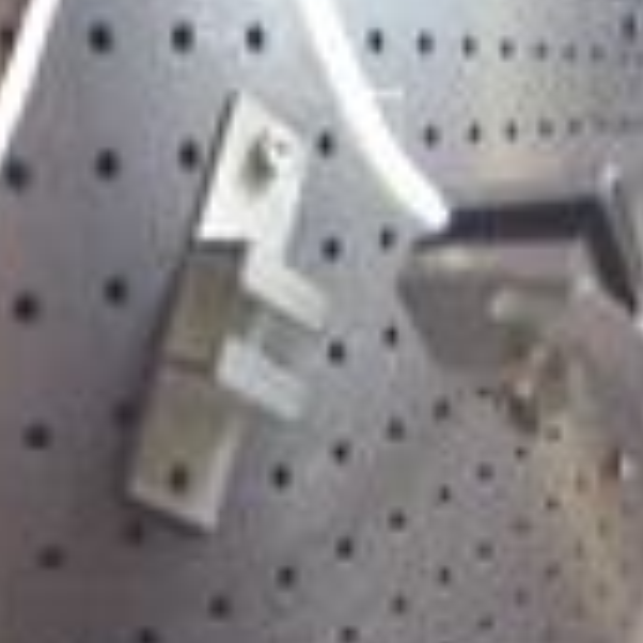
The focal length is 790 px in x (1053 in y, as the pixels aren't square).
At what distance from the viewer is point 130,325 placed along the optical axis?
7.85 inches

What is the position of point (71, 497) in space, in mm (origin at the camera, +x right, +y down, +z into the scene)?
(-63, 34, 191)

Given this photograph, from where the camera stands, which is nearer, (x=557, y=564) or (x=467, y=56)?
(x=467, y=56)

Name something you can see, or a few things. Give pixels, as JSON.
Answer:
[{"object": "metal fixture", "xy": [228, 317]}]

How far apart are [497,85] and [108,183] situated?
16.5cm

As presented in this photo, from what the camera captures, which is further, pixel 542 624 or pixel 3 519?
pixel 542 624

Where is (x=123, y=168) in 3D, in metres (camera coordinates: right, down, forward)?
(-0.051, -0.029, 0.196)

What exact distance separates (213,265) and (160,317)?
19mm

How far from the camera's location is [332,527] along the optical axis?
25.0cm

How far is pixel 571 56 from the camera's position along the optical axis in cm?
33.5

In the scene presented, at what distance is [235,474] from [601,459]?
21.5cm

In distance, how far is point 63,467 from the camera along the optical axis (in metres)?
0.189

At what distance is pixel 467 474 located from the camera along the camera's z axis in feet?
0.967

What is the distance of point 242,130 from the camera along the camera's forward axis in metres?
0.215

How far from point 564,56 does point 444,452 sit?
0.472 ft

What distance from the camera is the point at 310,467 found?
0.796ft

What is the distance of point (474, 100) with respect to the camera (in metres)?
0.286

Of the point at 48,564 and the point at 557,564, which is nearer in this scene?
the point at 48,564
